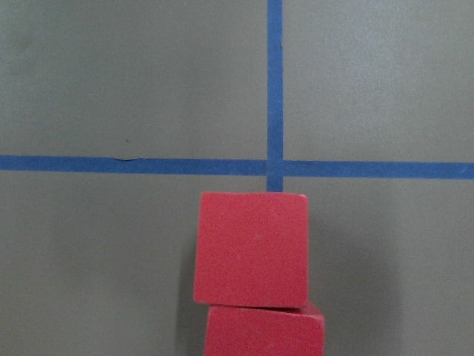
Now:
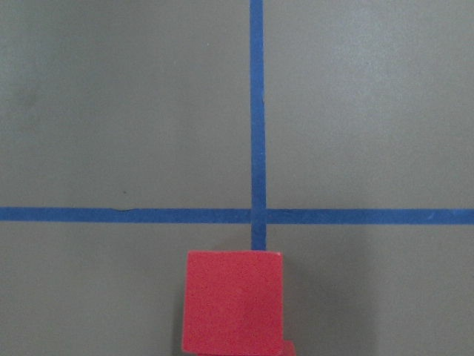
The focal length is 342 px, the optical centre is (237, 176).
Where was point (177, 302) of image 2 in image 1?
[184, 259]
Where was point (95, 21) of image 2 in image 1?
out of view
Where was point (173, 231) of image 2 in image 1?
[181, 182]
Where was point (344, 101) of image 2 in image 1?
[370, 48]
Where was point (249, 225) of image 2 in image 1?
[265, 177]
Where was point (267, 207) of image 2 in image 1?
[284, 158]
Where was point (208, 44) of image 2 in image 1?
out of view
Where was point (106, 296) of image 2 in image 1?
[105, 251]
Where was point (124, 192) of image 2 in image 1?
[127, 141]
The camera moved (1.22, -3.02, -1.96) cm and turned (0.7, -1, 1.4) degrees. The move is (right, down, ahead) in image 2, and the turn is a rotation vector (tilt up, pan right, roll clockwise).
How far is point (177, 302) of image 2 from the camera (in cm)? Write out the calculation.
Same point in image 1: (184, 259)
Lens distortion: small
Corrected for the turn = (184, 259) rotated by (-0.7, 1, -1.4) degrees = (192, 264)
Parallax in y = 264 - 302 = -38 px
Pixels from centre = 264 - 176 = 88 px
Depth = (focal length * move down - pixels from centre * move ahead) / parallax = (342 * (-3.02) - 88 * (-1.96)) / (-38) = (-1032.84 - (-172.48)) / (-38) = -860.36 / (-38) = 22.6 cm
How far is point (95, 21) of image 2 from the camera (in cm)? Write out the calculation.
Same point in image 1: out of view, so can't triangulate
Depth ~ 27.6 cm
